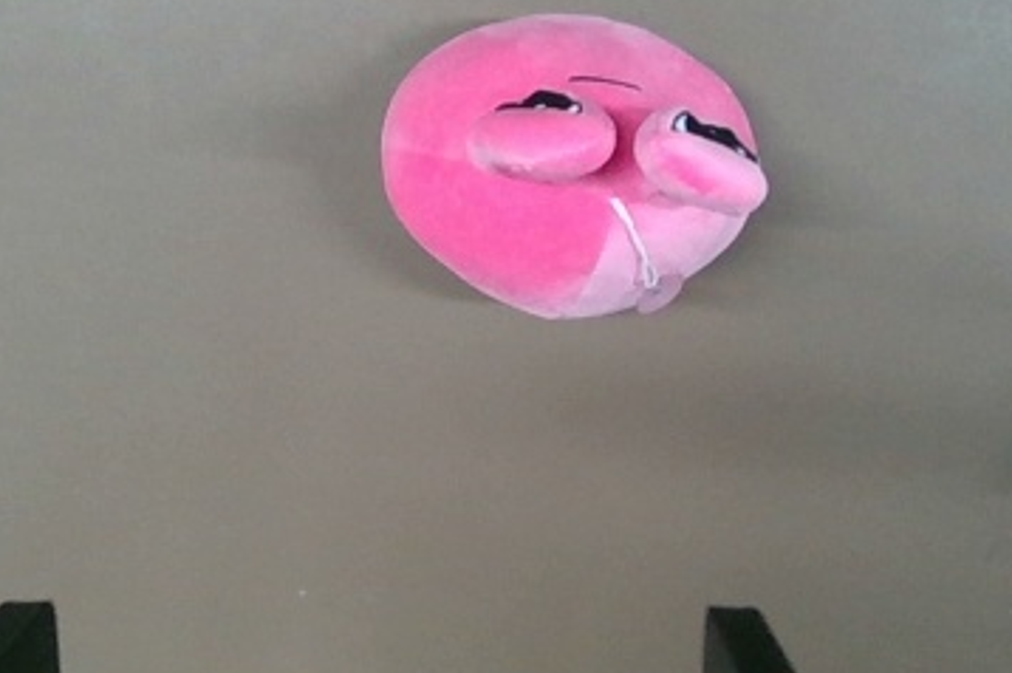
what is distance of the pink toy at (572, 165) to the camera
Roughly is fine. 44 cm.
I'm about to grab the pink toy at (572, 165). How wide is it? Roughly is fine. 16 cm.
